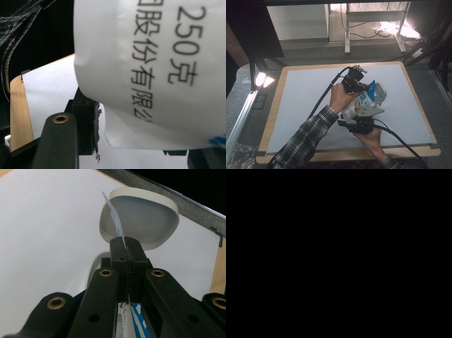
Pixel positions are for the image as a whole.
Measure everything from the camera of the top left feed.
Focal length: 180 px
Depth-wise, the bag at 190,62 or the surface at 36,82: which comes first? bag at 190,62
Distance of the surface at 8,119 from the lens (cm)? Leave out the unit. 33.4
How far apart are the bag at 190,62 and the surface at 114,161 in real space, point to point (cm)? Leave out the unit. 16.5
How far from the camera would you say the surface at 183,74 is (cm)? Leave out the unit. 5.0
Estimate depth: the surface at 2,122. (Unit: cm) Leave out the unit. 33.0
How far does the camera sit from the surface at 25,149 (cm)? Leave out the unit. 6.8
